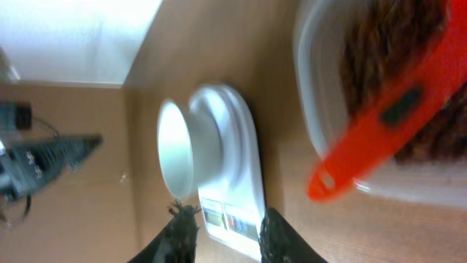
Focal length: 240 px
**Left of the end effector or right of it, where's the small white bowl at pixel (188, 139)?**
left

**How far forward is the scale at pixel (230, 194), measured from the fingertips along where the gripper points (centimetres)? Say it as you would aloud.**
eighteen centimetres

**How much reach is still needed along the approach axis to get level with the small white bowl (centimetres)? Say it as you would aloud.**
sixteen centimetres

